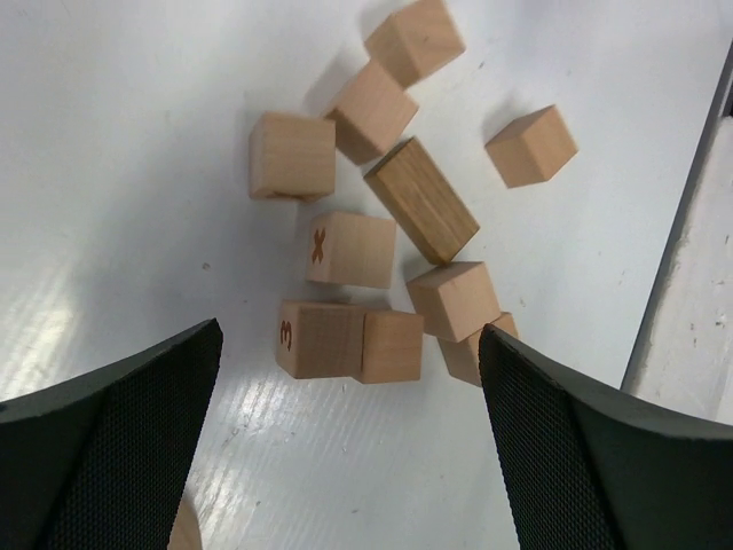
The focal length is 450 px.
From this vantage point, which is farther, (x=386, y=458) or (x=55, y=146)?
(x=386, y=458)

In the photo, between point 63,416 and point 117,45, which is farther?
point 117,45

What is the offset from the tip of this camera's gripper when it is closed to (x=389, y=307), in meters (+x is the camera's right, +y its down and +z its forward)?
(0.019, -0.002, 0.081)

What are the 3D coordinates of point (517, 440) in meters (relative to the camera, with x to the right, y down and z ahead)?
(0.038, 0.040, 0.110)

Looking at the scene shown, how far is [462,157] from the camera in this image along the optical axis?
24.6cm

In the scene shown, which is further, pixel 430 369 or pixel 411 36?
pixel 430 369

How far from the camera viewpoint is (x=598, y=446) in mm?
72

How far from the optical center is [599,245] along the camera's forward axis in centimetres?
29.4

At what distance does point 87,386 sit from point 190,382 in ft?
0.120

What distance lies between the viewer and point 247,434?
203 mm

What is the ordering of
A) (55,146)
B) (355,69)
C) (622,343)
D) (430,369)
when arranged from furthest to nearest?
1. (622,343)
2. (430,369)
3. (355,69)
4. (55,146)

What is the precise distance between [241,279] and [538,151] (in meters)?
0.162

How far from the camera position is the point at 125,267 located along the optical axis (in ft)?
0.589

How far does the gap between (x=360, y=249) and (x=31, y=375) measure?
0.444 ft

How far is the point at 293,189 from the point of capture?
0.584 feet

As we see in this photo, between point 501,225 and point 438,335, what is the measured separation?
7.9 centimetres

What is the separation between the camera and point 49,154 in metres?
0.168

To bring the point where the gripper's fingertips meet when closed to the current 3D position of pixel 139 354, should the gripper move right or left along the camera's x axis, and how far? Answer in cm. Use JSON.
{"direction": "left", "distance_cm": 5.1}

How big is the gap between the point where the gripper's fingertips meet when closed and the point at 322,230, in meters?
0.061

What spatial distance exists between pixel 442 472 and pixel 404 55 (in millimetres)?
215

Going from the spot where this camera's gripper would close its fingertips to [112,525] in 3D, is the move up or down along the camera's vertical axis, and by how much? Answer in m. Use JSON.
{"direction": "down", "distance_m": 0.032}

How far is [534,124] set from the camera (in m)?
0.229

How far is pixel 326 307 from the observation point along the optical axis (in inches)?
7.30

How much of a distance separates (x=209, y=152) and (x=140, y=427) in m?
0.129

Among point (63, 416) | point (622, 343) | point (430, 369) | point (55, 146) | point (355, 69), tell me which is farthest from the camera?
point (622, 343)

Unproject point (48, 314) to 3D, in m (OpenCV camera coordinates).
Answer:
(-0.121, 0.014, 0.169)

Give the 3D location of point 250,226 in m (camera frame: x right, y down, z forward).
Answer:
(-0.051, -0.023, 0.200)
